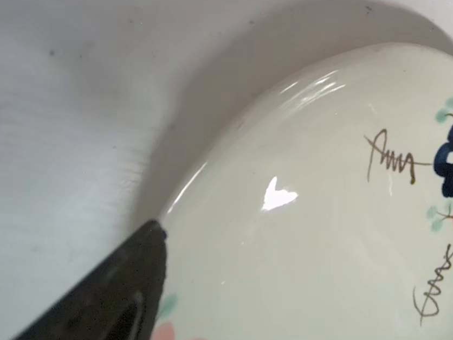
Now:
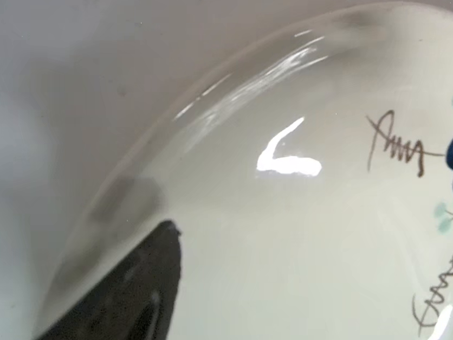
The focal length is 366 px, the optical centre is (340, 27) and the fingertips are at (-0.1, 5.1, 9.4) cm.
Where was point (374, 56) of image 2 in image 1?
[369, 87]
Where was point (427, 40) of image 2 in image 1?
[411, 70]
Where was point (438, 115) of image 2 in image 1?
[424, 130]
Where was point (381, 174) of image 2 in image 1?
[378, 183]
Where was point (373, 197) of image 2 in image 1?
[371, 202]
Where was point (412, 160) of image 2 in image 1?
[404, 169]
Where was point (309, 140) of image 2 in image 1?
[317, 158]
